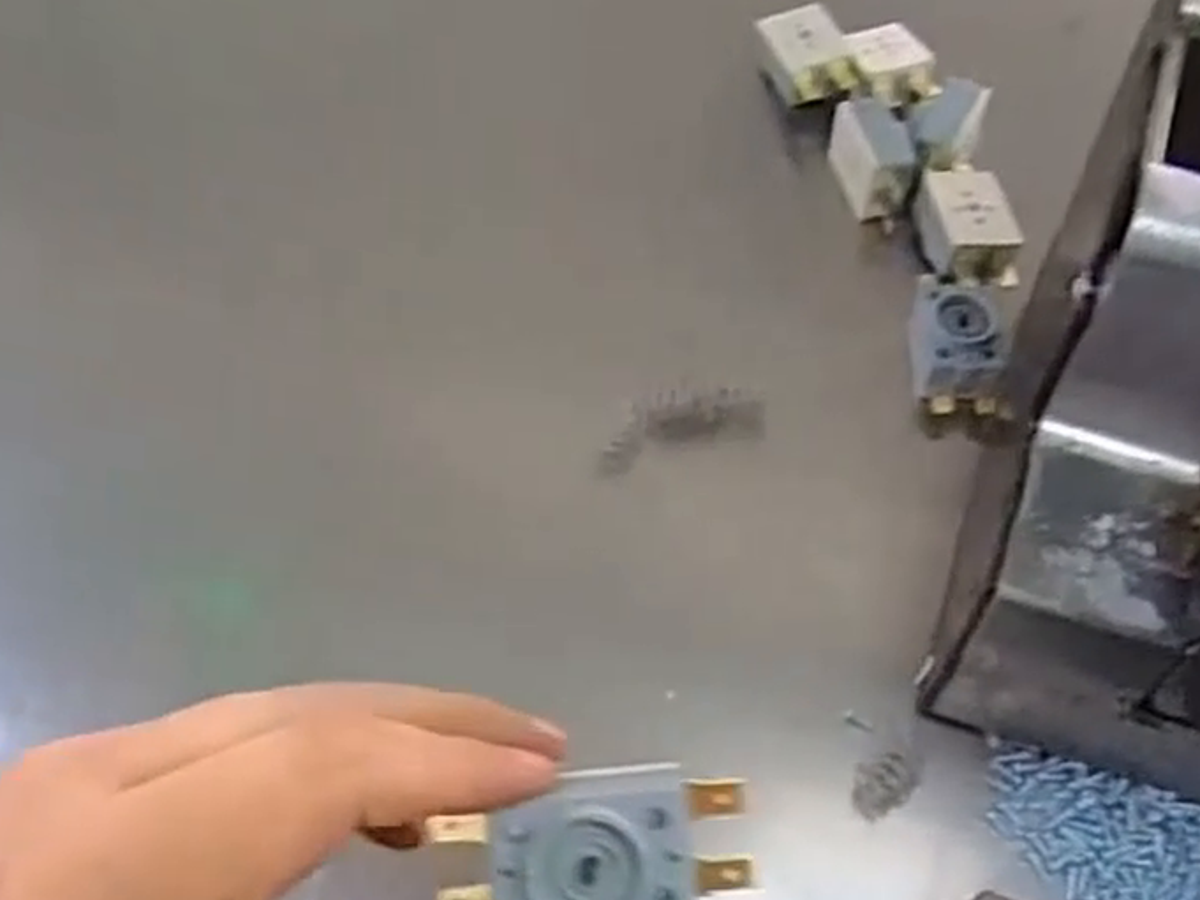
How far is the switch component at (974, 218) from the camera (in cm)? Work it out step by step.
Edge pixels: (968, 164), (968, 282)
Real span ≈ 4.2 cm
Apparent span = 282 - 164 = 118 px
Focal length ≈ 1230 px
Distance from the camera = focal length * real span / apparent span = 1230 * 4.2 / 118 = 43.8 cm
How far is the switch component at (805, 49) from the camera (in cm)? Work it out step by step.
Edge pixels: (792, 8), (821, 103)
Real span ≈ 3.9 cm
Apparent span = sqrt((821 - 792)^2 + (103 - 8)^2) = 99 px
Distance from the camera = focal length * real span / apparent span = 1230 * 3.9 / 99 = 48.5 cm
